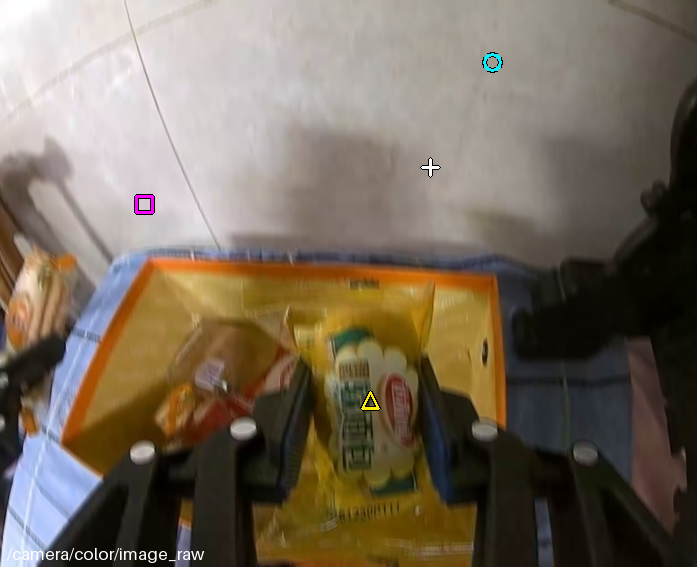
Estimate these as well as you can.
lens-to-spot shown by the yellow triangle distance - 4 inches
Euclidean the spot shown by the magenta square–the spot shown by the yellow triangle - 17 inches
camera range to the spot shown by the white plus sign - 11 inches
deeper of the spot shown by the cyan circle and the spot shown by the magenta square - The spot shown by the magenta square
